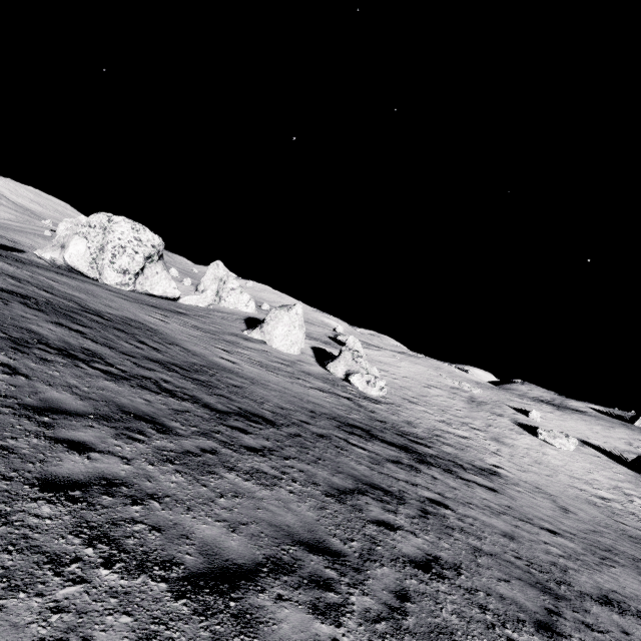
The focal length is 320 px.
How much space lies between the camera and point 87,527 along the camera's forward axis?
136 inches

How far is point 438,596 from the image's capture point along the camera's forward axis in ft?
16.5

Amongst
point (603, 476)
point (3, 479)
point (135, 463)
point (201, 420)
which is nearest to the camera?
point (3, 479)

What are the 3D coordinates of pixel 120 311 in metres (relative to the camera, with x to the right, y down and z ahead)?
(-11.72, -0.50, 18.80)

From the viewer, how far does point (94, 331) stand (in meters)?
12.1

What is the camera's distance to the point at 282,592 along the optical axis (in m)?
3.75

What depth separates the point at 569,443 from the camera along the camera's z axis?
31359 millimetres

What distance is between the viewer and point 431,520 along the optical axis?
315 inches

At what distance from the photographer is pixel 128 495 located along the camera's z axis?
166 inches

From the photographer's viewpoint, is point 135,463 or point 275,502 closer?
point 135,463

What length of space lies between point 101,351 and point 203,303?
35.9 metres

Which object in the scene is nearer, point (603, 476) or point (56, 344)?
point (56, 344)

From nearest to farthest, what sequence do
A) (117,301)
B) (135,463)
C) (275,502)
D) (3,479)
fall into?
(3,479) < (135,463) < (275,502) < (117,301)

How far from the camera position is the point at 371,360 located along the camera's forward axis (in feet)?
138

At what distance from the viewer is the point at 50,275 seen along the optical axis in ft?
71.5

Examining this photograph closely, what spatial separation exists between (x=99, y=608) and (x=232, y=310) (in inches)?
1891

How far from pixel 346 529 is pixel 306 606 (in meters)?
2.27

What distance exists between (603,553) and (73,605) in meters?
16.4

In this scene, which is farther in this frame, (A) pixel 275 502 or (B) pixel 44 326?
(B) pixel 44 326

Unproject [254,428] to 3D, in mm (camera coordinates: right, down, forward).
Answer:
(-1863, 3058, 9102)

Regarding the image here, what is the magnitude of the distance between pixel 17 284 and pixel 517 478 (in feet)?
94.5

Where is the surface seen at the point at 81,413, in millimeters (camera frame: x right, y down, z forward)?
(-4283, 1661, 5746)

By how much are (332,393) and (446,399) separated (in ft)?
65.9
